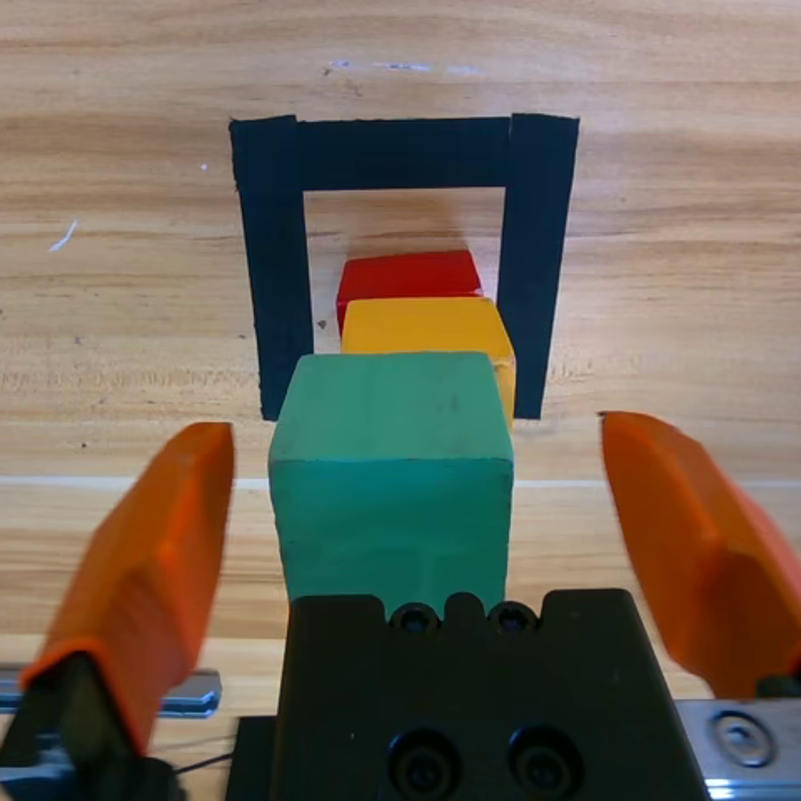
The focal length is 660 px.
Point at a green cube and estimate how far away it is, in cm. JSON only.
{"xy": [389, 451], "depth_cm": 11.0}
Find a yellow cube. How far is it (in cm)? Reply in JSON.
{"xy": [392, 324], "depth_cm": 16.3}
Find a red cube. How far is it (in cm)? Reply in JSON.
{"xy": [411, 274], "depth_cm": 19.6}
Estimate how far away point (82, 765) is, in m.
0.07
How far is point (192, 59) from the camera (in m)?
0.18
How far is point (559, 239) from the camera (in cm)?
20.7
